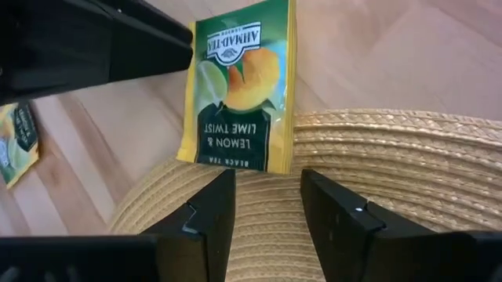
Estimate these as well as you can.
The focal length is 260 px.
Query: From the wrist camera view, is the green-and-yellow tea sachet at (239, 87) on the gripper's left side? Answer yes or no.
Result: Yes
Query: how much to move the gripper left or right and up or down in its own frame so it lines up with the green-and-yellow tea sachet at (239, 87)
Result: It's 1.5 centimeters left and 3.7 centimeters up.
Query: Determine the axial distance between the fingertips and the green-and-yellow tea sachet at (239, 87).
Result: 2.4 centimeters in the pointing direction.
